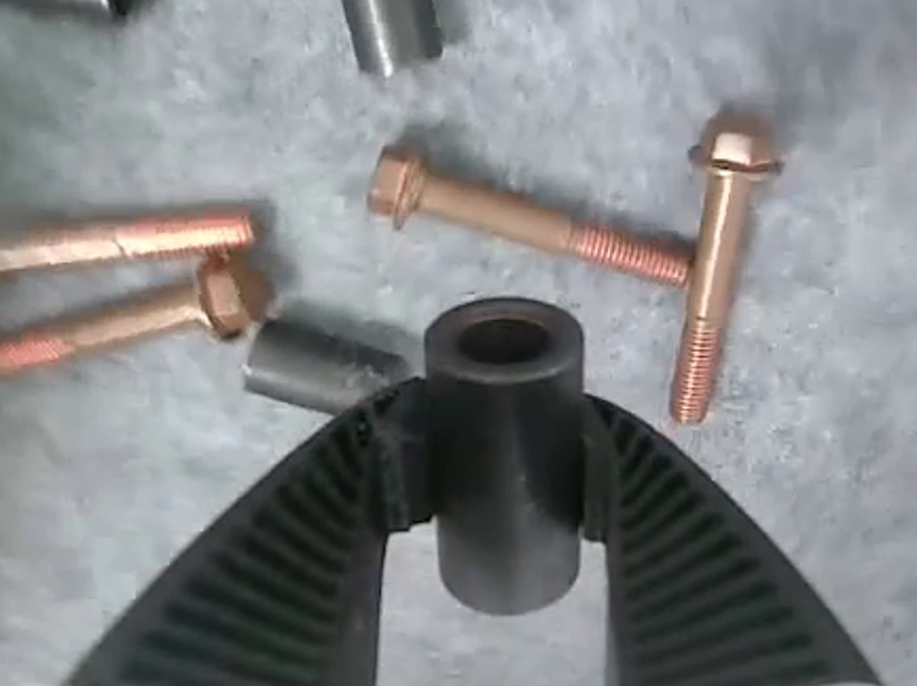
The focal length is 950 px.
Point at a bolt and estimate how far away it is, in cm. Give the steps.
Position in the image: (403, 187)
Opposite edges: (374, 179), (675, 285)
Apparent span = sqrt((675 - 374)^2 + (285 - 179)^2) = 319 px
Physical span ≈ 7.3 cm
Distance from the camera = focal length * physical span / apparent span = 950 * 7.3 / 319 = 21.7 cm
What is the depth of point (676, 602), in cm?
9.2
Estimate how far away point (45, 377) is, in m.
0.237
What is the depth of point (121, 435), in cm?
24.2
